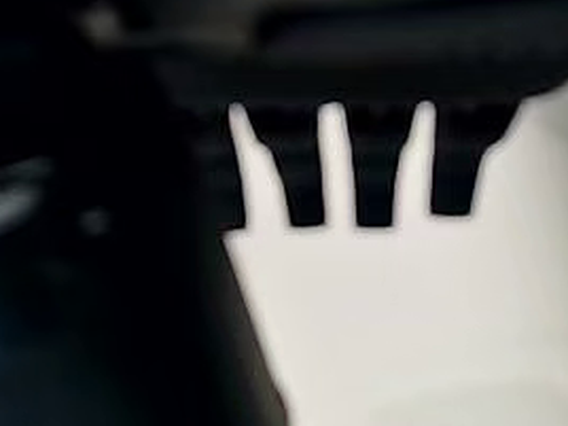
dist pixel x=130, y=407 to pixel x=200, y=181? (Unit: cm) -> 2.1 cm
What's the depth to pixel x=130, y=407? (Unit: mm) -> 54 mm
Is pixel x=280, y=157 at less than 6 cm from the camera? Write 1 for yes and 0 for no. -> 0
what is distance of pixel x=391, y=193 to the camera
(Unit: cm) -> 16.0 cm
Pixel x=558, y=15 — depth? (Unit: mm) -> 53 mm
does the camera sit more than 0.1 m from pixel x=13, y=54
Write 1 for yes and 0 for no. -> 0
